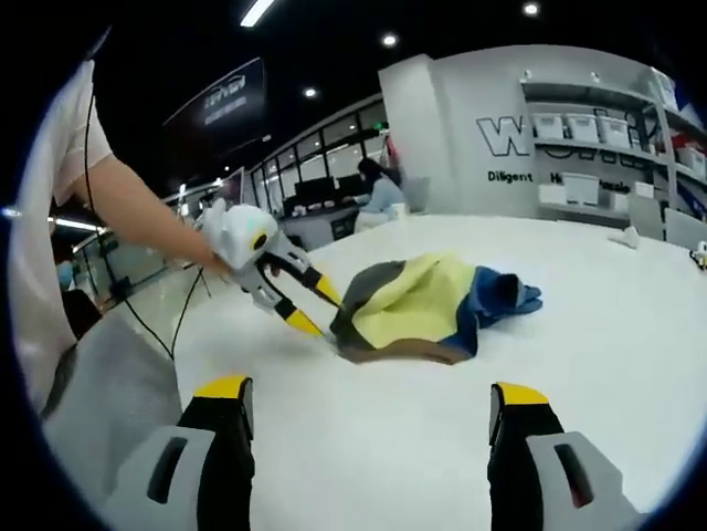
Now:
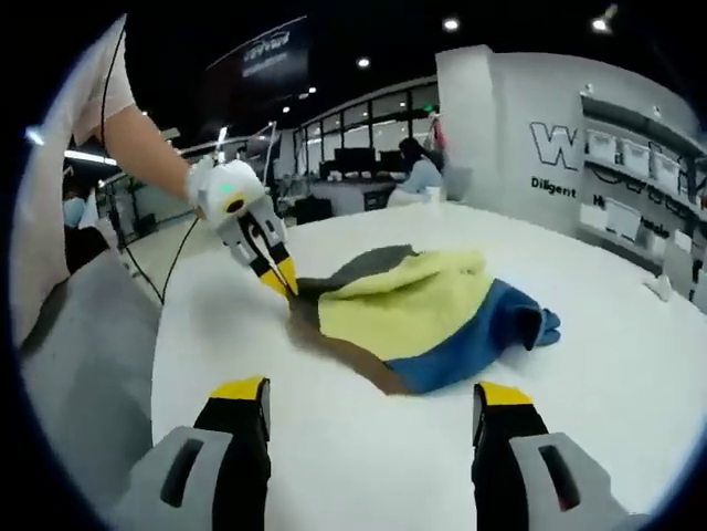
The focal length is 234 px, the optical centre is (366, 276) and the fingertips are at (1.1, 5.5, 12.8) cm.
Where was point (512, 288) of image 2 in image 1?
[492, 270]
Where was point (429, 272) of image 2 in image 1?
[425, 271]
